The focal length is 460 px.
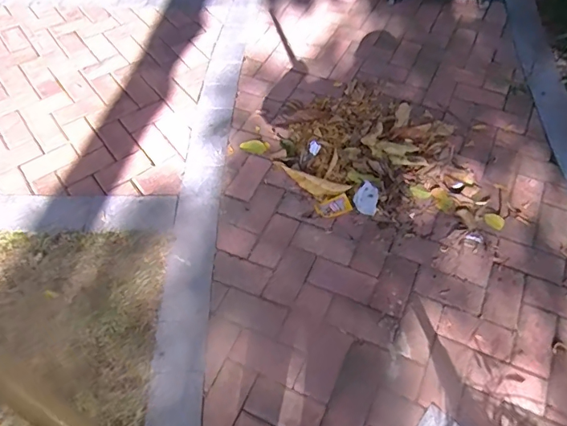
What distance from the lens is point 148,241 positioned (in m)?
1.500

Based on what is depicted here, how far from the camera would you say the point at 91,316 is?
4.399ft

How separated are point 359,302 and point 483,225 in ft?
1.622

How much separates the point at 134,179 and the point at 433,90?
1237mm

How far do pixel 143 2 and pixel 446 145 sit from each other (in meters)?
1.831

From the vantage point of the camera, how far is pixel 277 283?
1.389 meters

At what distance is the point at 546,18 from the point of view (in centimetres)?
215.0

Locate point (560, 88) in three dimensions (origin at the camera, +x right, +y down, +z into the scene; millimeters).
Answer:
(1156, -520, 1900)

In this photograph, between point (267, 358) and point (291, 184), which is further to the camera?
point (291, 184)

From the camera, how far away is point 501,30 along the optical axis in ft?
7.002

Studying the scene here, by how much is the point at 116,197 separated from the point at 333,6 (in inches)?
59.38

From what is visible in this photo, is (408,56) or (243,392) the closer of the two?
(243,392)

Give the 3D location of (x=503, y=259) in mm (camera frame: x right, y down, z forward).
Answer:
(675, 142, 1401)

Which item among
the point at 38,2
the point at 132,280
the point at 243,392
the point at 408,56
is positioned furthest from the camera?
the point at 38,2

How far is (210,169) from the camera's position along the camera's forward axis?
65.76 inches

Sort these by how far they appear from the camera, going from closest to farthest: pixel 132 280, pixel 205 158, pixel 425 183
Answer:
pixel 132 280 < pixel 425 183 < pixel 205 158

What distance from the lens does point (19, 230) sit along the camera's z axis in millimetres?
1475

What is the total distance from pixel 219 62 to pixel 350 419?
5.152 ft

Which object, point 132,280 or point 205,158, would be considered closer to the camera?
point 132,280

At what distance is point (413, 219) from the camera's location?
4.909 ft

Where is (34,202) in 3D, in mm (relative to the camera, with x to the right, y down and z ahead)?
(-840, -37, 1537)

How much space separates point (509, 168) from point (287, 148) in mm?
794

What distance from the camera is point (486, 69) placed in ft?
6.459
